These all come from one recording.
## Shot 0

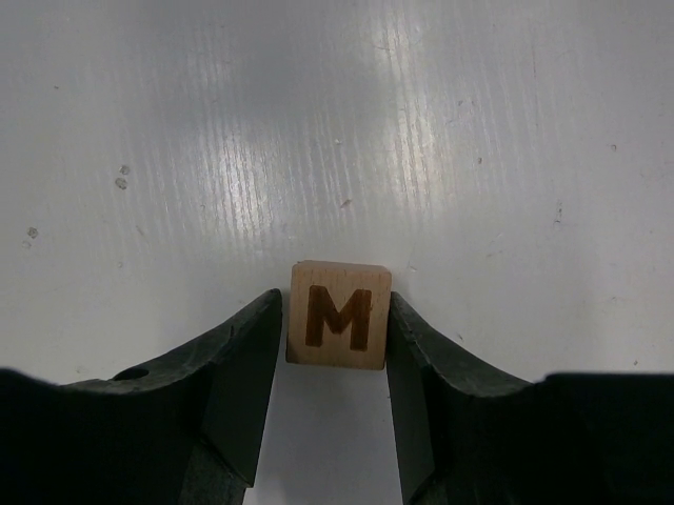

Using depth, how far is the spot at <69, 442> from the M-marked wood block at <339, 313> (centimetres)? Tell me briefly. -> I get 8.4 cm.
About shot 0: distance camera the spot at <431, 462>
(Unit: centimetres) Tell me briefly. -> It's roughly 6.3 cm from the lens.
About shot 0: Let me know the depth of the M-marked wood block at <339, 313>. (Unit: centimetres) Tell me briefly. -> Depth: 12.3 cm.
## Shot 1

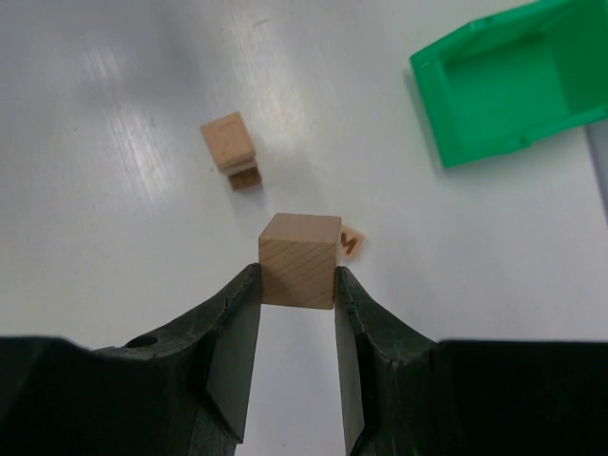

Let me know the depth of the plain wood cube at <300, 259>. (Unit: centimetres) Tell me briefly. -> 14.2 cm from the camera.
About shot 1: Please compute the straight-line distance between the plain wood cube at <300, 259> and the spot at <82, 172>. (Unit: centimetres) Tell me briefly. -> I get 34.0 cm.
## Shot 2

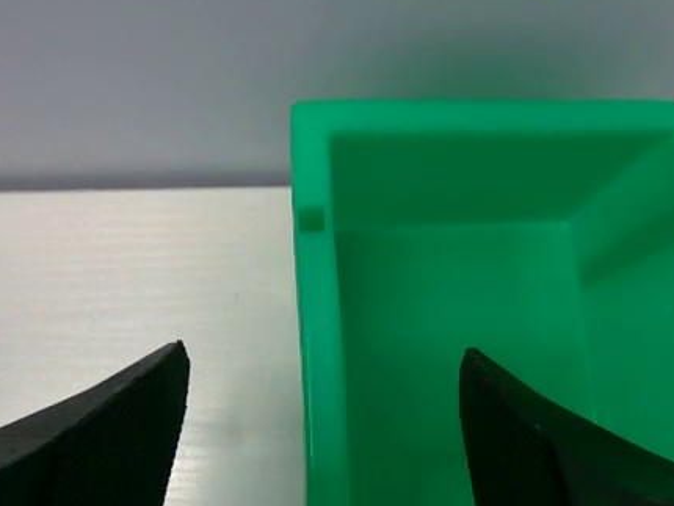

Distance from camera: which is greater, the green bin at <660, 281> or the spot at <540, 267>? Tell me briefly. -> The spot at <540, 267> is the more distant one.
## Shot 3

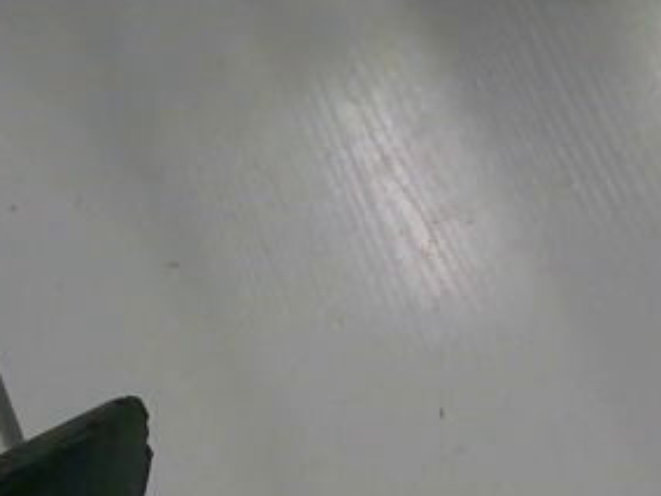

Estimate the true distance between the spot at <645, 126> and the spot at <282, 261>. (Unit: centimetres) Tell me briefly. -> About 15.5 cm, straight-line.
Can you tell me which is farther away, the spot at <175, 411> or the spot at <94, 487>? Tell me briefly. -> My answer is the spot at <175, 411>.
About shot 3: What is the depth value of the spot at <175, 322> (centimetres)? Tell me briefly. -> Its depth is about 40.6 cm.
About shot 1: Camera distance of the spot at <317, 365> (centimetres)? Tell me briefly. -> Maybe 42.0 cm.
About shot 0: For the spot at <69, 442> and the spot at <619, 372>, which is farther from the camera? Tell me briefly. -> The spot at <619, 372> is the more distant one.
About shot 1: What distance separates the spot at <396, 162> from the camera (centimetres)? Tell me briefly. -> Roughly 41.0 cm.
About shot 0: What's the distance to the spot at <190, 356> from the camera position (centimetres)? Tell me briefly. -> Close to 8.8 cm.
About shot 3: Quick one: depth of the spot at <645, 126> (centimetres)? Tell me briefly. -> The spot at <645, 126> sits about 32.3 cm away.
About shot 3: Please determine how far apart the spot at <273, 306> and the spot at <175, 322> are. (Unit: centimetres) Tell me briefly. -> 4.9 cm or so.
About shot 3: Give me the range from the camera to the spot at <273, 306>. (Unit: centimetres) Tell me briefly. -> The depth is 38.5 cm.
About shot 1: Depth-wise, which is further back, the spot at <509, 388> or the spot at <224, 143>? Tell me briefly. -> The more distant is the spot at <224, 143>.
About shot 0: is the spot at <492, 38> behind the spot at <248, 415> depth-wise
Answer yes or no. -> yes
